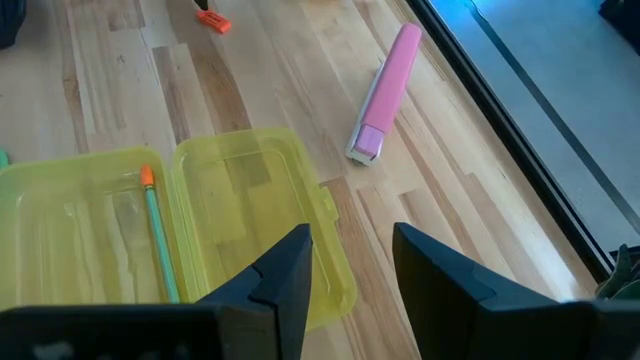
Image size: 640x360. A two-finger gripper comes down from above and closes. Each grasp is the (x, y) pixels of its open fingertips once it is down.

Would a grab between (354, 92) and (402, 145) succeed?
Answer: Yes

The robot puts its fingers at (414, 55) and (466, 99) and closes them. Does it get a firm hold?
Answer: No

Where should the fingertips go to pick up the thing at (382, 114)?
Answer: [[365, 85], [406, 102]]

